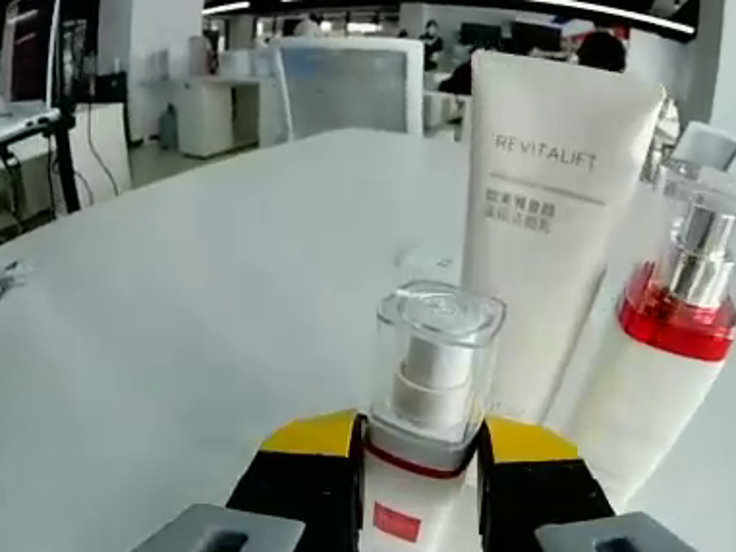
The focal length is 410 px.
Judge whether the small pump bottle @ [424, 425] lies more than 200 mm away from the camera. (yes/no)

no

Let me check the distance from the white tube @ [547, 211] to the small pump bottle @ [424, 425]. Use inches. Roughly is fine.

Around 3 in.

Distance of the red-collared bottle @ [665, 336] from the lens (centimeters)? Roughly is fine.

It's roughly 9 cm from the lens.

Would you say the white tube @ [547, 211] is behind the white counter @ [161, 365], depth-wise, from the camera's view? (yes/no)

no

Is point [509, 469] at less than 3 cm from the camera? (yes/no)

no

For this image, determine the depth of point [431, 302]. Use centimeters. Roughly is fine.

10 cm or so.

